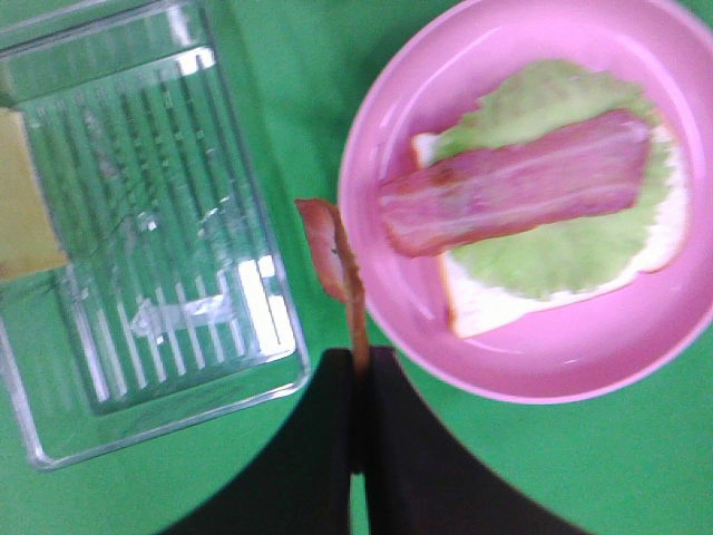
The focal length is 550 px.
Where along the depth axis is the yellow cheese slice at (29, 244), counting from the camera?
0.280 m, roughly.

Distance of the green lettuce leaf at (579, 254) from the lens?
Roughly 0.280 m from the viewpoint.

